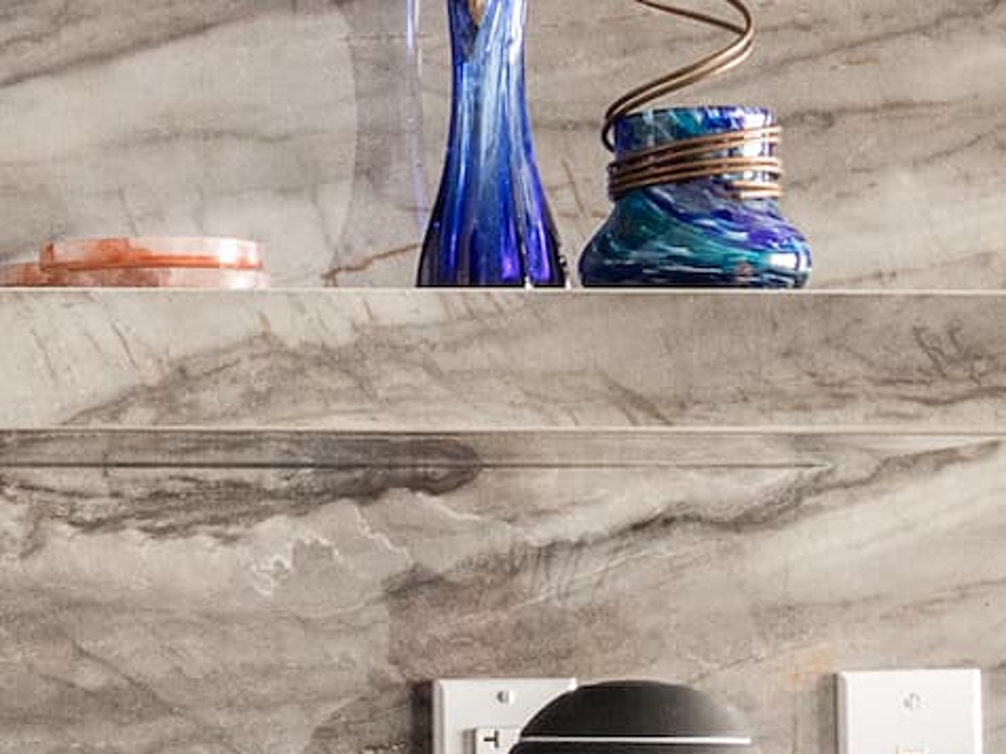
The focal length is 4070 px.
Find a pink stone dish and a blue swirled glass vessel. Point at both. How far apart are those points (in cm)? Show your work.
Pink stone dish: at (155, 277), depth ≈ 188.3 cm
Blue swirled glass vessel: at (696, 216), depth ≈ 189.4 cm
Gap across the image ≈ 25.2 cm
Depth gap = 189.4 - 188.3 = 1.1 cm
Distance = √(gap across the image² + depth gap²) = √(25.2² + 1.1²) = 25.2 cm
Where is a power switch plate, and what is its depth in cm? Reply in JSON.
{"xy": [478, 738], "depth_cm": 202.6}
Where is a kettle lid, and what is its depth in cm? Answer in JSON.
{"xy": [635, 714], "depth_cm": 185.0}
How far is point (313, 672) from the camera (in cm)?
203.3
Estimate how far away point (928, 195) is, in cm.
207.4
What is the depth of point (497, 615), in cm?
204.5
